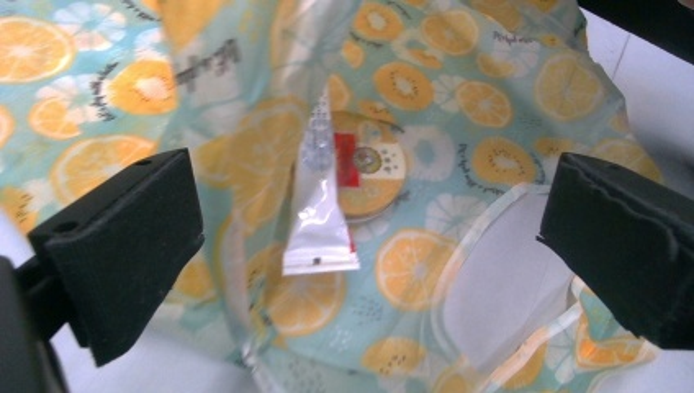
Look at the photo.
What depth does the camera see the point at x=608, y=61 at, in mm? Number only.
340

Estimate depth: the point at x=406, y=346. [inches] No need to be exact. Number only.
7

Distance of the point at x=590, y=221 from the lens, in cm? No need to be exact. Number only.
6

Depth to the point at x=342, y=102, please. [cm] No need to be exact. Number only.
26

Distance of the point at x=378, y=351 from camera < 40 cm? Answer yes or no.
Yes.

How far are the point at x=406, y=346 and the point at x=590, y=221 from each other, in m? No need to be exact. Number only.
0.14

